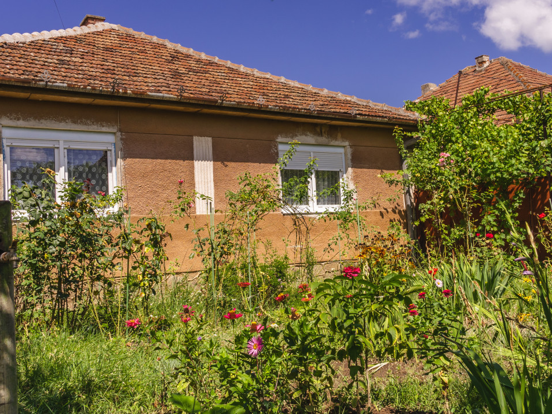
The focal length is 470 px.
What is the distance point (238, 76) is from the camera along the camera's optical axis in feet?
29.7

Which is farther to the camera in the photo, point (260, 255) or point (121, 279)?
point (260, 255)

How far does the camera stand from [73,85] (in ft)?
20.3

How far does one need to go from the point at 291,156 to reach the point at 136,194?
2.62m

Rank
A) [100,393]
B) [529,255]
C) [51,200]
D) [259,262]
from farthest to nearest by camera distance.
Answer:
[259,262], [51,200], [100,393], [529,255]

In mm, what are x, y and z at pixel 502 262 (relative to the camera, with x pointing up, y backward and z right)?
(-625, -5273, 2571)

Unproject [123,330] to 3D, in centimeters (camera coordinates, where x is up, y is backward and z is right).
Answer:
(-124, -471, -153)

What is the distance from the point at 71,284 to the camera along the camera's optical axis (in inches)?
185

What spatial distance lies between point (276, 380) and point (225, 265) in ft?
10.6

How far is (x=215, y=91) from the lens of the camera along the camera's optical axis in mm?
7602

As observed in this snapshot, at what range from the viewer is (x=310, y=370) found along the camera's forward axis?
297 centimetres

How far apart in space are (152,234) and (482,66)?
1257cm

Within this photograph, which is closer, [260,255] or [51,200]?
[51,200]

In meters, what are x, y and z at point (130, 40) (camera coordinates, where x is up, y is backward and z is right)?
(3.24, -9.16, -2.83)

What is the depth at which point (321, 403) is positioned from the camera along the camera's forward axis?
2.82 m

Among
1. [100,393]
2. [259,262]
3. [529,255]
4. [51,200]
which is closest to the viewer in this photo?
[529,255]

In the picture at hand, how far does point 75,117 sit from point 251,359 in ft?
17.1

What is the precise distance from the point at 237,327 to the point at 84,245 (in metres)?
1.73

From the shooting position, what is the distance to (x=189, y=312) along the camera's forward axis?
3134mm

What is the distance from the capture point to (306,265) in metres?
7.63

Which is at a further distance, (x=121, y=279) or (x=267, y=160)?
(x=267, y=160)

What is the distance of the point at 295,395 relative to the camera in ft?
8.61

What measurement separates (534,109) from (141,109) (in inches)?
235
